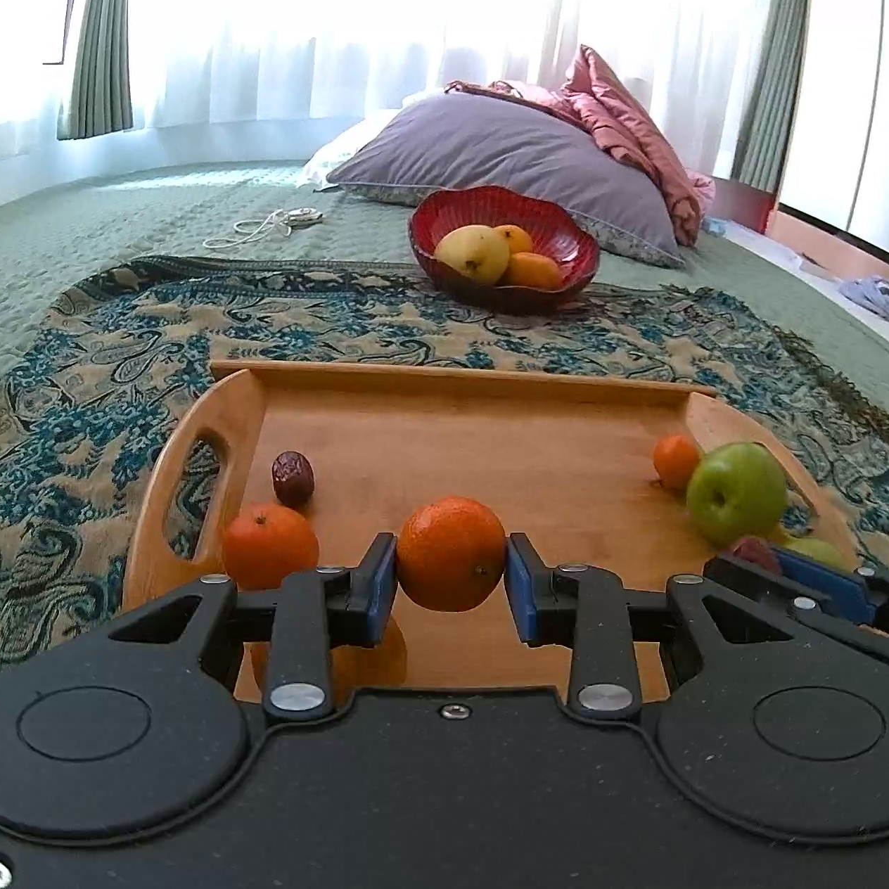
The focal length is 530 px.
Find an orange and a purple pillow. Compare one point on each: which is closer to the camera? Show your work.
Orange: pixel (451, 544), depth ≈ 13.4 cm
Purple pillow: pixel (458, 141), depth ≈ 90.1 cm
Compare the depths: 13.4 < 90.1
Closer to the camera: orange
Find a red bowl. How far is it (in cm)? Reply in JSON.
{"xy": [443, 211], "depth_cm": 59.5}
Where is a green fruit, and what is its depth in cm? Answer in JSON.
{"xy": [736, 490], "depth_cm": 24.1}
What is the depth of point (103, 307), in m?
0.430
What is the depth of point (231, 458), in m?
0.261
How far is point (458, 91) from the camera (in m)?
0.987
